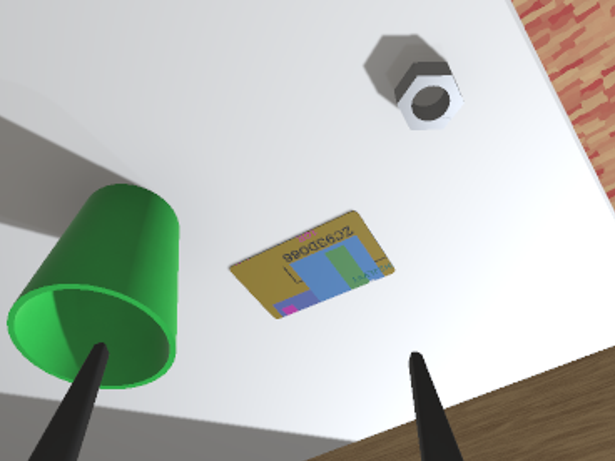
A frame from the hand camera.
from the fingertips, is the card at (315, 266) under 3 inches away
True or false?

false

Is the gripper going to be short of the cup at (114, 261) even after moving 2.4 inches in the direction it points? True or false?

true

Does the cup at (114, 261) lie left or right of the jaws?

left

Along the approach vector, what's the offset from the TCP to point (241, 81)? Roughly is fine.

6 inches

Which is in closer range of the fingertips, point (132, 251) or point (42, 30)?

point (132, 251)

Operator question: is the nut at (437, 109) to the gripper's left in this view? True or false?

false

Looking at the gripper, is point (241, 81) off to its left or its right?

left

